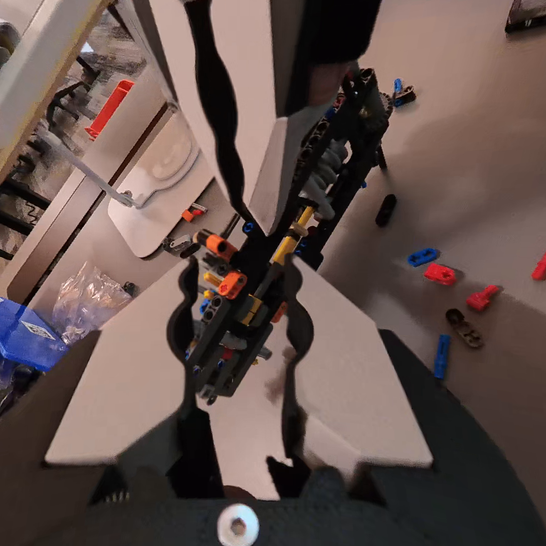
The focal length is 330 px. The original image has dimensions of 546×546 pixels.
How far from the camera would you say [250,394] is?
0.235m

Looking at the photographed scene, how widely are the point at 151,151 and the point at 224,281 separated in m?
0.363

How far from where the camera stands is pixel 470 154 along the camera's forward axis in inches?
9.11

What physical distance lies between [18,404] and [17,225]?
7.195 ft

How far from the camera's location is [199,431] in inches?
9.26

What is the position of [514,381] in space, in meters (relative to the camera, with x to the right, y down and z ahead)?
(0.114, 0.053, 0.170)

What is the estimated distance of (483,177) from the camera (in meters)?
0.221

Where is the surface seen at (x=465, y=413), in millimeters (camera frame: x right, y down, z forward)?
(39, 30, 73)

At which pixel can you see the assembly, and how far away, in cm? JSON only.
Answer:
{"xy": [230, 323], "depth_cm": 17.1}

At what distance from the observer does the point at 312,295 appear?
0.356 feet

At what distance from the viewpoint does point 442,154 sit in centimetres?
24.1

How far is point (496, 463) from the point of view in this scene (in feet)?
0.208

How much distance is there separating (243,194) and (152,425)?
0.107 m

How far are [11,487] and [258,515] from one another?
0.043 metres

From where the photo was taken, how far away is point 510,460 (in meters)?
0.159
